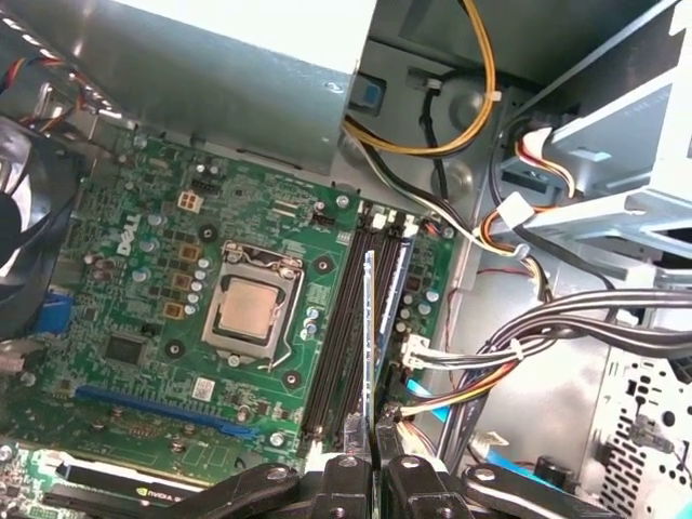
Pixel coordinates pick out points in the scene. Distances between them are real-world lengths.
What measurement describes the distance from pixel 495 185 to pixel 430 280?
8.0 centimetres

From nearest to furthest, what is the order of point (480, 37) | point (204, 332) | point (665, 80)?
point (665, 80)
point (480, 37)
point (204, 332)

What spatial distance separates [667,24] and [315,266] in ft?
0.673

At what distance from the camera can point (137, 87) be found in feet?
0.685

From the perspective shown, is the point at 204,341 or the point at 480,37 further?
the point at 204,341

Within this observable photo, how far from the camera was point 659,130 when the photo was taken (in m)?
0.188

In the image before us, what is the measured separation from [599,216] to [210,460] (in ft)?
0.700

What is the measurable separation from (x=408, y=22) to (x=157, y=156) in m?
0.177

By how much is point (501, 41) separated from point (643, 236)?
0.139 metres

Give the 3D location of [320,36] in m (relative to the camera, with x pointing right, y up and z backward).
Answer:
(-0.008, 0.073, -0.135)

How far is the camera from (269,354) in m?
0.267

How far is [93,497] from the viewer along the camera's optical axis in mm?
252

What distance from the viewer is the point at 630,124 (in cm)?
19.1

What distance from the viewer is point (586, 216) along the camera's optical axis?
0.576ft

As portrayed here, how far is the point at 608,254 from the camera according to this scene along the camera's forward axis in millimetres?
249

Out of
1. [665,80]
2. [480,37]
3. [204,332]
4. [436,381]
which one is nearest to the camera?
[665,80]

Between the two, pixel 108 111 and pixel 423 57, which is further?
pixel 423 57

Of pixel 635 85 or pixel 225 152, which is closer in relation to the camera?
pixel 635 85

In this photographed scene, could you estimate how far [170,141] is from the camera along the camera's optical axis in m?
0.270

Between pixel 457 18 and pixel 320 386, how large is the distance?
23.3 centimetres

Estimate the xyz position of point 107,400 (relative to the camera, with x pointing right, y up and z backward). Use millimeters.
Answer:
(-140, -80, -250)

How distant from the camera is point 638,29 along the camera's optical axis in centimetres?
18.3

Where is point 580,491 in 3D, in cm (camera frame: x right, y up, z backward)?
(15.6, -15.0, -28.1)
